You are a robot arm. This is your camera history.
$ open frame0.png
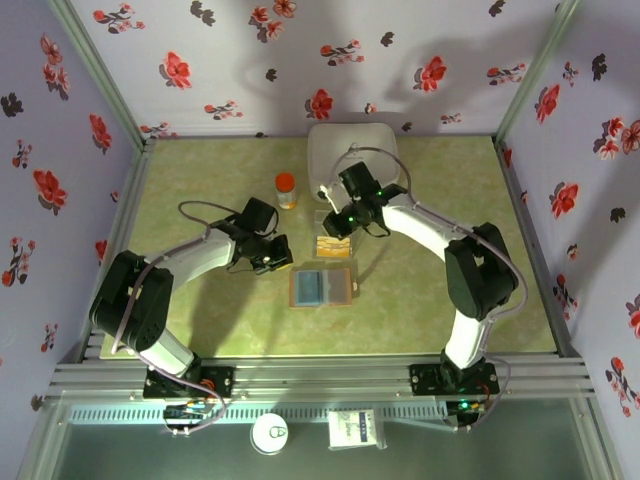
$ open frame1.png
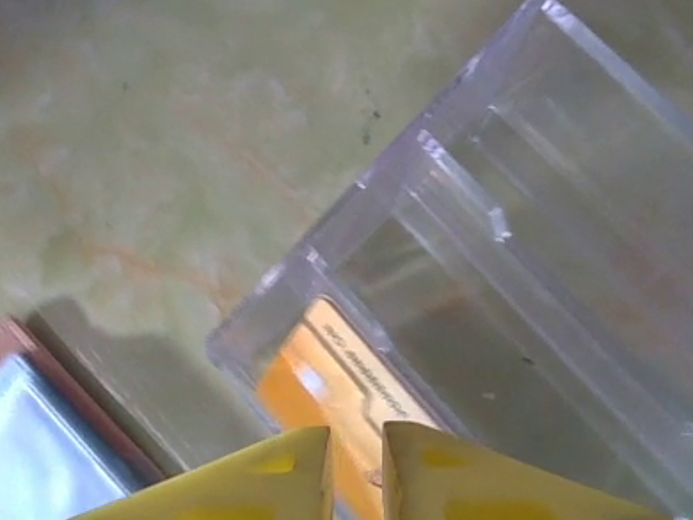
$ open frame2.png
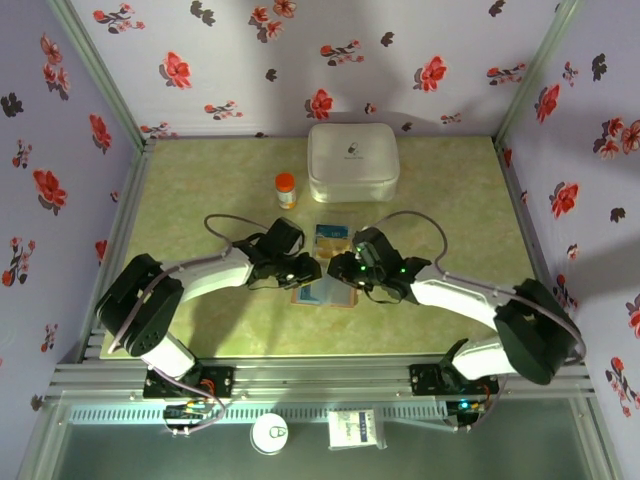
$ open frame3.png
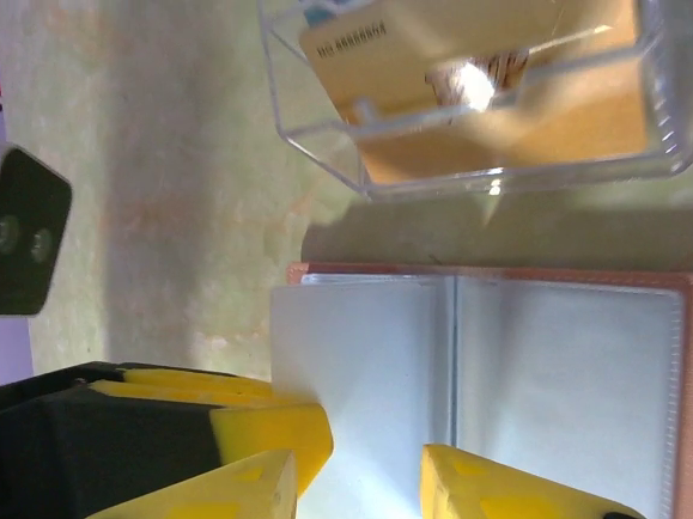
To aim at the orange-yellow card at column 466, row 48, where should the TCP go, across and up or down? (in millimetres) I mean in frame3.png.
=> 28 millimeters right and 78 millimeters up, roughly.
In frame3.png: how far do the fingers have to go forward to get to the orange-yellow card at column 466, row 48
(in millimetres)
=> 62 millimeters from the fingertips.
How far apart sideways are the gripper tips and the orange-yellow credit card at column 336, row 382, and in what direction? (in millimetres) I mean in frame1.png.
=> Approximately 4 millimeters left.
